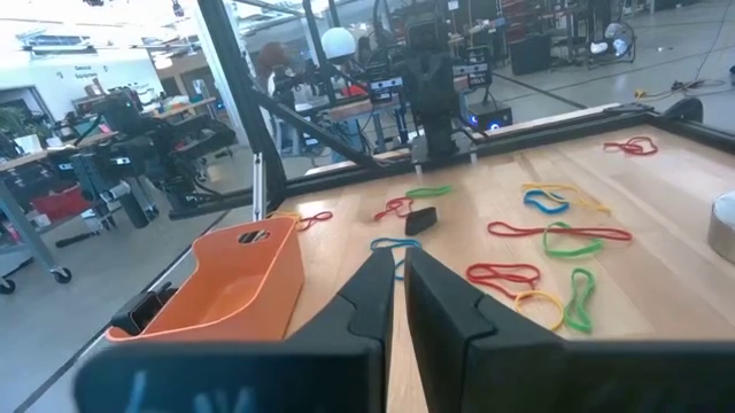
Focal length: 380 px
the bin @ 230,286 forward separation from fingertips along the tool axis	32.4 cm
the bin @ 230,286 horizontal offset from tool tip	18.8 cm to the left
